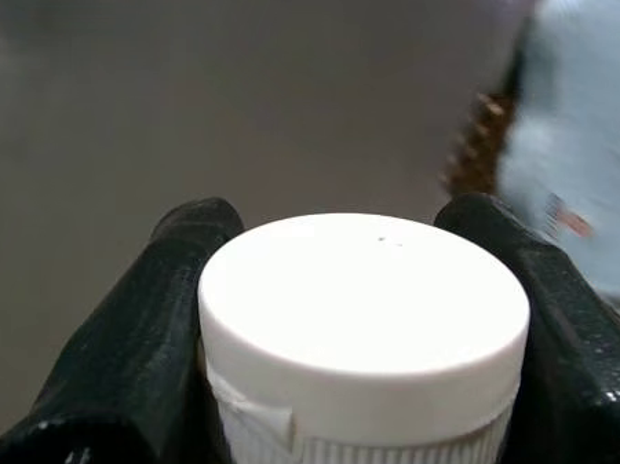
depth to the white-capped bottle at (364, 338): 2.3 inches
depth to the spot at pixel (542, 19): 27.7 inches
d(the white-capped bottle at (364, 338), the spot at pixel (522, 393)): 0.8 inches
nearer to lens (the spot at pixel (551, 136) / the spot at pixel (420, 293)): The spot at pixel (420, 293)
